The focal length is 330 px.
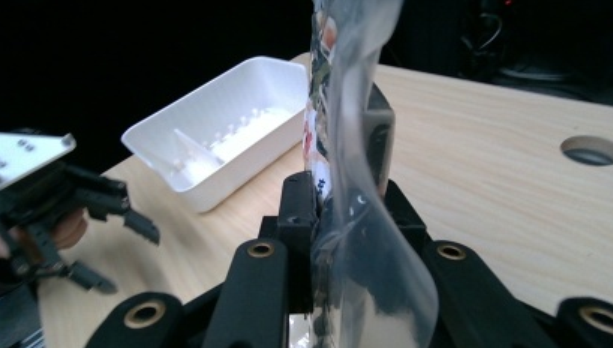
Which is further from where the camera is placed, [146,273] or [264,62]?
[264,62]

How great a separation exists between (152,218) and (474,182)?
393 mm

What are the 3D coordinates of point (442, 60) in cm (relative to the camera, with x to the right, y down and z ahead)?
(57.5, -47.8, 137.3)

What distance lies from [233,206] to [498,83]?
5.343 feet

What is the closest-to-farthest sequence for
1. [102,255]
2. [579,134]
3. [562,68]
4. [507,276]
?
[507,276], [579,134], [102,255], [562,68]

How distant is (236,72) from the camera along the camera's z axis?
0.510 metres

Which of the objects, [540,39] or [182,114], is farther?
[540,39]

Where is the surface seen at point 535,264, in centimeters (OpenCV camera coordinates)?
(18.2, 7.2, 25.9)

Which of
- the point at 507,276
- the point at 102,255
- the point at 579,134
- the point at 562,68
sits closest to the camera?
the point at 507,276

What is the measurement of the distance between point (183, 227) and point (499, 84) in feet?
5.480

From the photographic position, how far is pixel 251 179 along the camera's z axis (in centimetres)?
43.3

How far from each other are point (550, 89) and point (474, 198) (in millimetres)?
1489

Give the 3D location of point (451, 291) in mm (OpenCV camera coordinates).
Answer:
(27, 22, 60)

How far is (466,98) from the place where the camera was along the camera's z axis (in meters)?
0.444

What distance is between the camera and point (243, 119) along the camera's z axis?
0.539 meters

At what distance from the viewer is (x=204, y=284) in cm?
33.0

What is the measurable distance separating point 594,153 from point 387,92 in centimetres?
26.2

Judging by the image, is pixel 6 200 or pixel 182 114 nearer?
pixel 6 200

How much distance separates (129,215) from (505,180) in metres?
0.369

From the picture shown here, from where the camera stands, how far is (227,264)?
0.341m

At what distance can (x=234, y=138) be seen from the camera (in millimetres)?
520

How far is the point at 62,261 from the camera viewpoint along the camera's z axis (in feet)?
0.880

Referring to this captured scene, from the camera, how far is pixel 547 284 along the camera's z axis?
0.247 m
